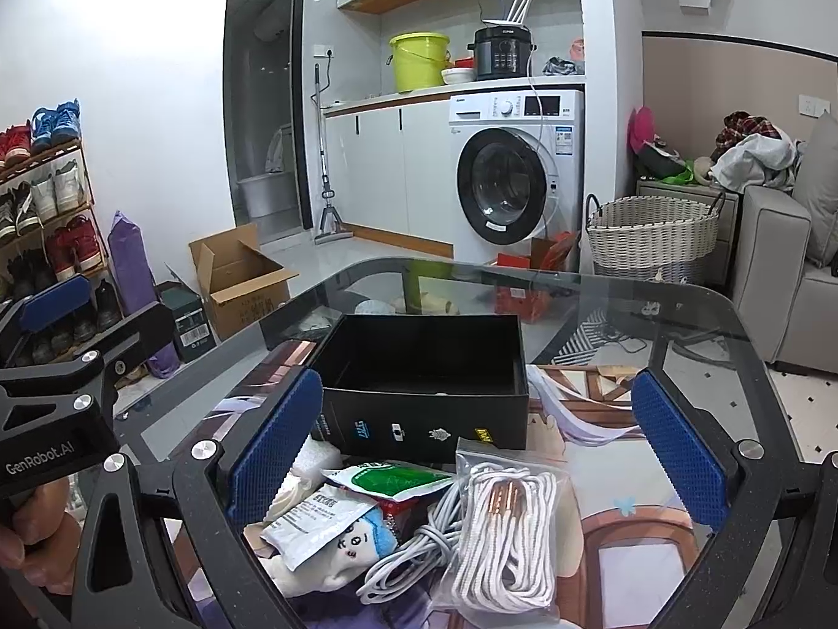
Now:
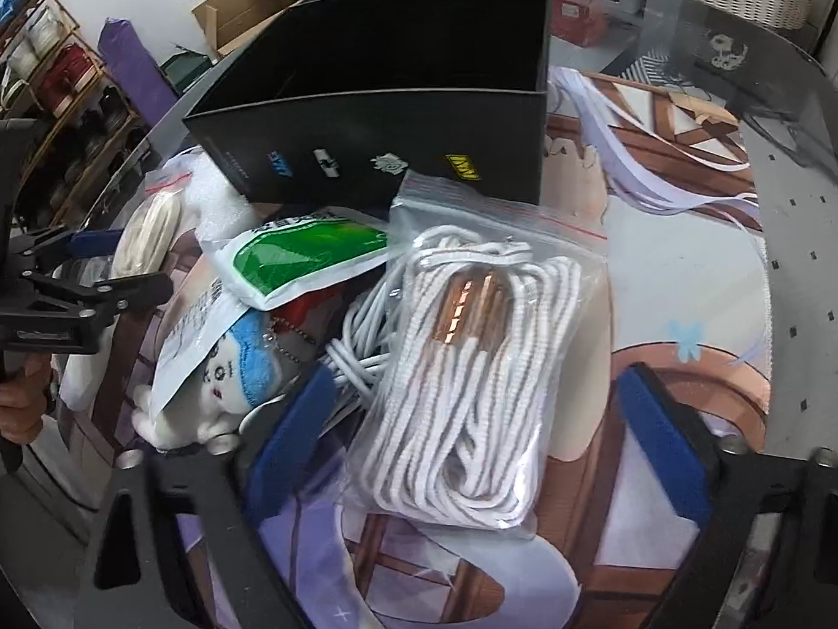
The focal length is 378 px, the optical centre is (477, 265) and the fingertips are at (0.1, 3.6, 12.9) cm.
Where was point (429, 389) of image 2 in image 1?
[491, 535]
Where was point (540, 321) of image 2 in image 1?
[540, 500]
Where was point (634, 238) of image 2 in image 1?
[583, 461]
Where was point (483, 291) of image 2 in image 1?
[509, 490]
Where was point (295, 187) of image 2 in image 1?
[366, 445]
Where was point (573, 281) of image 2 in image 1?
[553, 482]
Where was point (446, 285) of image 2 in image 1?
[492, 488]
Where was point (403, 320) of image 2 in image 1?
[471, 506]
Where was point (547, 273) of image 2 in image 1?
[540, 479]
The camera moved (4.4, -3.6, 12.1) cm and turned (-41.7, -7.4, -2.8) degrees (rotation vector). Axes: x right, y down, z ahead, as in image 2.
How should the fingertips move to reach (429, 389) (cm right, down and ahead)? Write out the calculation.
In image 1: (491, 535)
Lens distortion: too large to triangulate
Depth by eye ≈ 10.8 cm
Right of the camera ≈ -1.4 cm
Down from the camera ≈ 3.7 cm
From the fingertips = (right, down, depth) - fingertips = (-1.4, 3.7, 10.8) - (0.1, 3.6, 12.9) = (-1.5, 0.1, -2.1) cm
Is that point where the fingertips would close? yes
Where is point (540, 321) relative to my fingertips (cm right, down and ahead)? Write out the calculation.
In image 1: (540, 500)
Lens distortion: too large to triangulate
Depth by eye ≈ 11.3 cm
Right of the camera = (x - centre x) × depth / focal length = (540 - 477) × 11.3 / 378 = 1.9 cm
Down from the camera = (y - centre y) × depth / focal length = (321 - 265) × 11.3 / 378 = 1.7 cm
From the fingertips = (right, down, depth) - fingertips = (1.9, 1.7, 11.3) - (0.1, 3.6, 12.9) = (1.8, -1.9, -1.6) cm
Is that point where the fingertips would close? no
